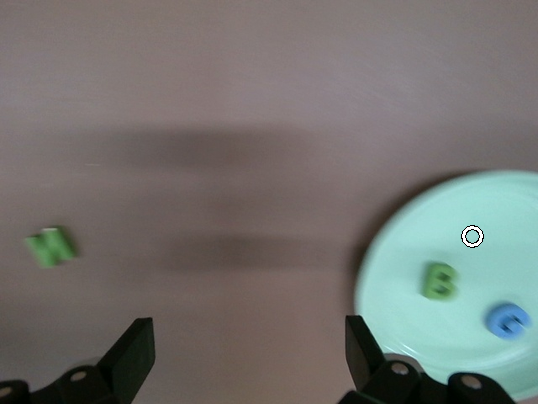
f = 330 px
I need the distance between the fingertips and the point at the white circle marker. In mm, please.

201

